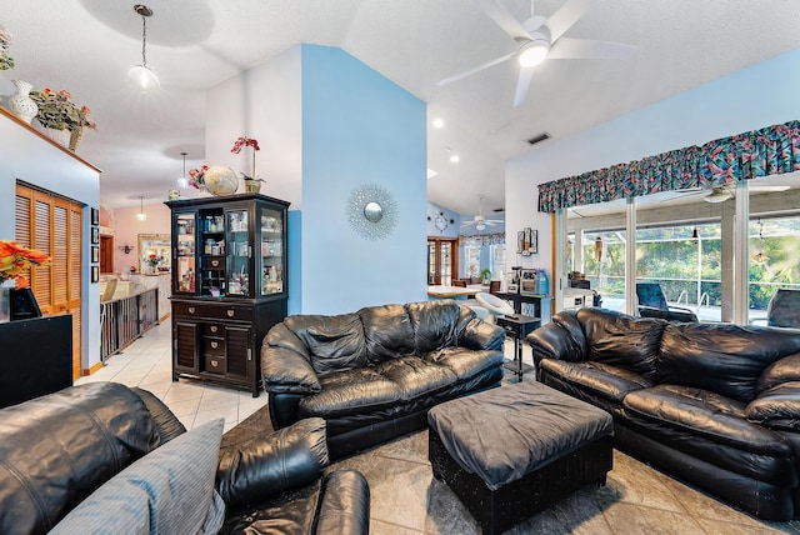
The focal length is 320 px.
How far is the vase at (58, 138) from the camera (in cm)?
305.9
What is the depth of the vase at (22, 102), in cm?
254.1
